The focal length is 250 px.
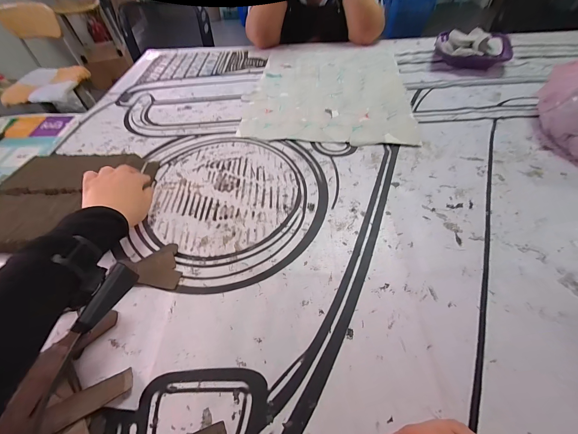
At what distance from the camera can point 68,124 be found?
59.9cm

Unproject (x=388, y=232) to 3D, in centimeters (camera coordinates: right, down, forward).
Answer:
(15.0, 2.4, 38.3)

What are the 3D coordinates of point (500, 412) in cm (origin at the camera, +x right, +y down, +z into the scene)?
(21.2, 19.6, 25.4)

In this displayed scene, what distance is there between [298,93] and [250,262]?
1.557 feet

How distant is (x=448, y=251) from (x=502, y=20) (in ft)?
4.182

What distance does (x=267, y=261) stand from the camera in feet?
1.188

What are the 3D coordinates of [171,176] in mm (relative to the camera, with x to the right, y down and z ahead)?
(-221, -77, 476)

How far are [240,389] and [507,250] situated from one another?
15.72 inches

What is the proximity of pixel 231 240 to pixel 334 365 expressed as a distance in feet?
0.703

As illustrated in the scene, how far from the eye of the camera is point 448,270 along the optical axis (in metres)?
0.341

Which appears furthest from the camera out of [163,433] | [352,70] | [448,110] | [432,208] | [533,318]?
[352,70]

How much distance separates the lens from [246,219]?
1.338 feet

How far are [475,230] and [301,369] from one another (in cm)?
31.7

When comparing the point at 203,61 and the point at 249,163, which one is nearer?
the point at 249,163

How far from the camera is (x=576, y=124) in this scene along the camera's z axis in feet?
1.364

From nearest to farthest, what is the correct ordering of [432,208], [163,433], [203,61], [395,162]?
[163,433]
[432,208]
[395,162]
[203,61]

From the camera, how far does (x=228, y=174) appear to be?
0.474 m

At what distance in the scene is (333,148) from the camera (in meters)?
0.509

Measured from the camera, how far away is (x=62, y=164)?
46.9 centimetres

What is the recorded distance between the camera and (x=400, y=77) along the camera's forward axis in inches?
26.42

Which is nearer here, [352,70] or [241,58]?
[352,70]

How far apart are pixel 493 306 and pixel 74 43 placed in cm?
290.9

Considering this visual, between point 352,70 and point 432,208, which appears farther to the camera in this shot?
point 352,70
